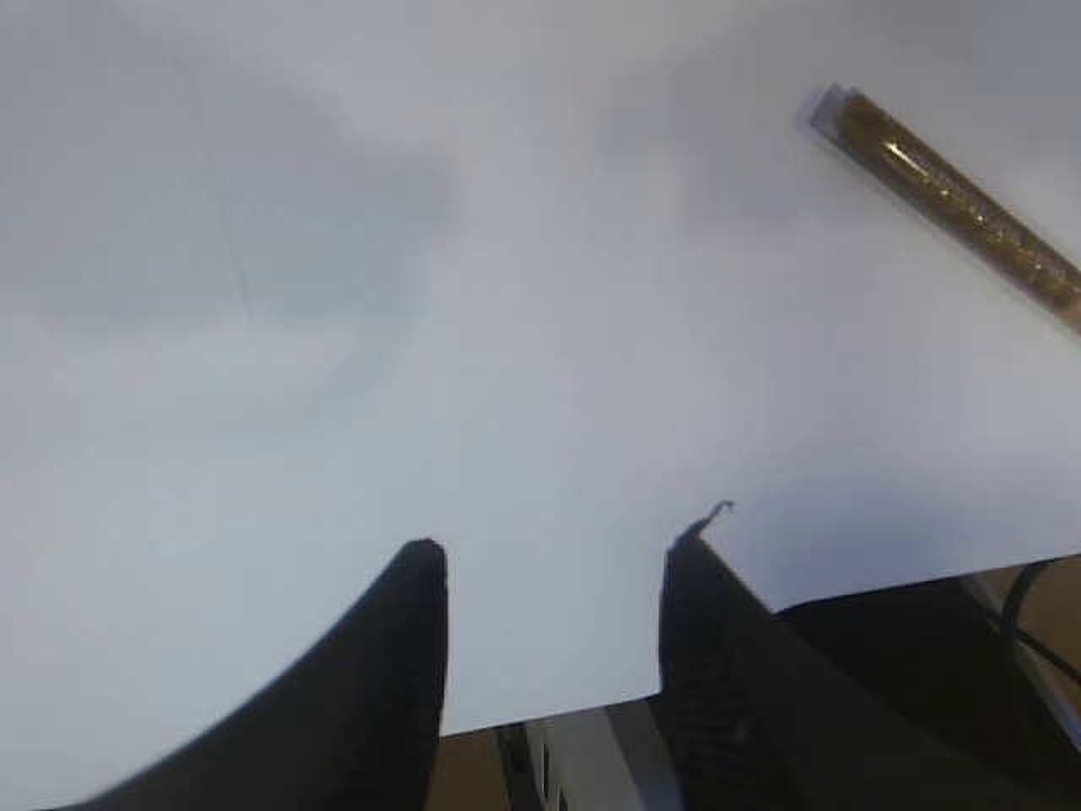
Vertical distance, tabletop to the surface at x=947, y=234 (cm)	0
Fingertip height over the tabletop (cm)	14
